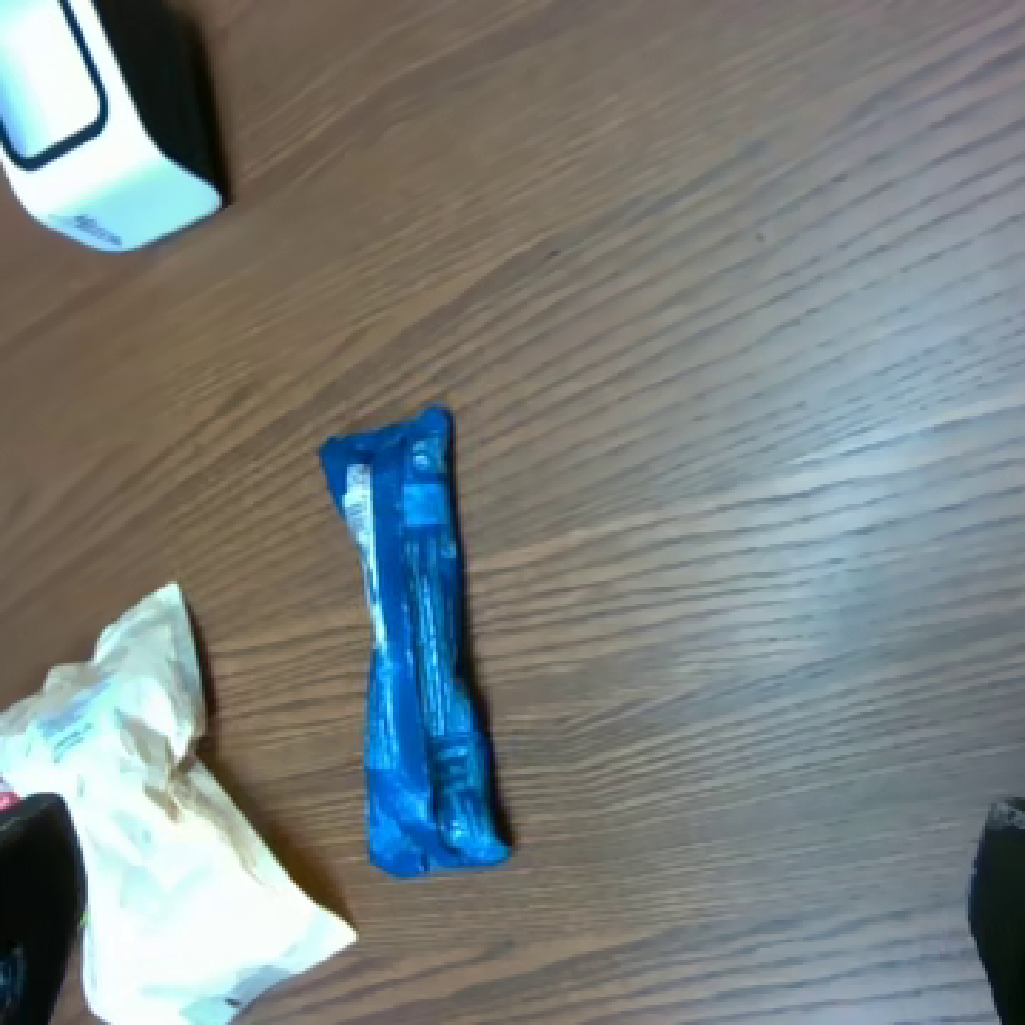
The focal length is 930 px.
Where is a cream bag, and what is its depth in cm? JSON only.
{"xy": [163, 812], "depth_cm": 44.1}
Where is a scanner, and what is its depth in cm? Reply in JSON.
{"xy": [78, 118], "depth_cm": 41.8}
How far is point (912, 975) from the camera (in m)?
0.33
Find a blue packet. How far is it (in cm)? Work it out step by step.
Position in the image: (419, 642)
Edges: (382, 429), (444, 869)
Span in the image = √((444 − 382)² + (869 − 429)²) = 444 px
Actual span ≈ 19.5 cm
Depth = focal length × actual span / span in the image = 930 × 19.5 / 444 = 40.8 cm
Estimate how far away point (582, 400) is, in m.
0.38
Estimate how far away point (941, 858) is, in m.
0.32
